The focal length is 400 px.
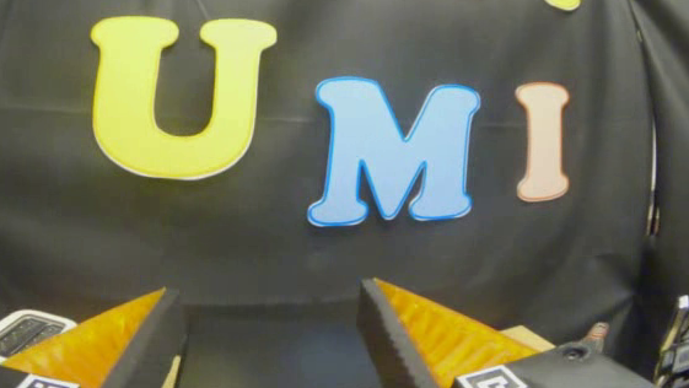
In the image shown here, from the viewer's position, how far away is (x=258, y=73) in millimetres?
676

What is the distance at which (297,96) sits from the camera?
0.703 meters

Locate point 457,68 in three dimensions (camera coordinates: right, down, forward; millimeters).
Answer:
(259, -296, 798)

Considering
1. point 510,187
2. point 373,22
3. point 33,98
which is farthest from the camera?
point 510,187

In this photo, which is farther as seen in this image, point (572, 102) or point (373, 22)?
point (572, 102)

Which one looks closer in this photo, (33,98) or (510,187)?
(33,98)

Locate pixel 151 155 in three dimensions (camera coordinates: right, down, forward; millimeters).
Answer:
(-338, -69, 630)

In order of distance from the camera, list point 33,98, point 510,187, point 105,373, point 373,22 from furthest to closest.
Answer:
point 510,187
point 373,22
point 33,98
point 105,373

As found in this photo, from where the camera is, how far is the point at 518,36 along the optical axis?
83.7 cm

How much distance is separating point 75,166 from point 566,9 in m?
1.291

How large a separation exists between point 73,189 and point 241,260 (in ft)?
1.148

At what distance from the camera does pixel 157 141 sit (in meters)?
0.629

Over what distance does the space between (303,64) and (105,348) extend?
2.257 feet

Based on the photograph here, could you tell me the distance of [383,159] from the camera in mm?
766

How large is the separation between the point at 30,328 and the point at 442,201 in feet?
2.671

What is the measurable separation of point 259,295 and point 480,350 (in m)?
0.679

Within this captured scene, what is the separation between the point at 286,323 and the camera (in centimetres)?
62.0

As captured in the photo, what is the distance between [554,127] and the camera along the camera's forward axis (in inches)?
35.30

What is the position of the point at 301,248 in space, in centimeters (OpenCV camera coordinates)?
(-7.8, 12.0, 74.5)

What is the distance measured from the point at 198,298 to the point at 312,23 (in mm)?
646

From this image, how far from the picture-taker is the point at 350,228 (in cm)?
76.8

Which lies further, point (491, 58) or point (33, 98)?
point (491, 58)

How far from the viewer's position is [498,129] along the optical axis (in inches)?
33.23
